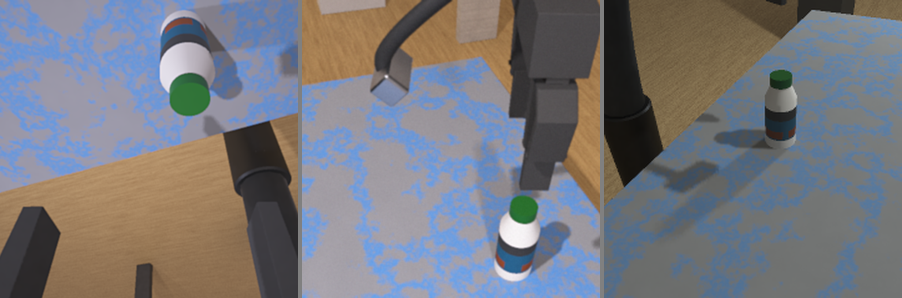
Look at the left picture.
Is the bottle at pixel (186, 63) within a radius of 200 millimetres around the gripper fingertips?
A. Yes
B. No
A. Yes
